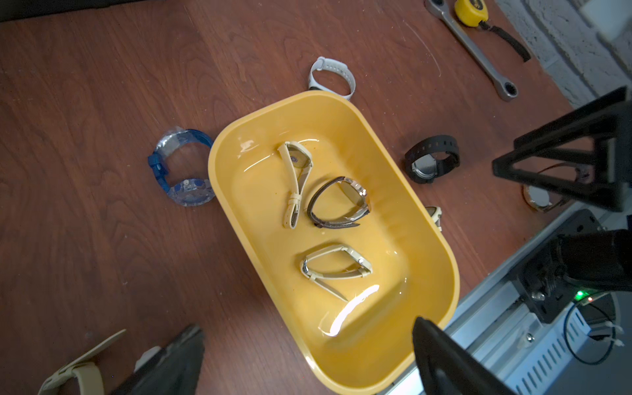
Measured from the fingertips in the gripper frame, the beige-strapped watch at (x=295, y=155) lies 1 inch left, 1 inch up and 8 inches forward.
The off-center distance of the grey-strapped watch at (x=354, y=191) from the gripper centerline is 2 inches right.
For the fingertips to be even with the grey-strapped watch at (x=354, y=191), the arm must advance 7 inches.
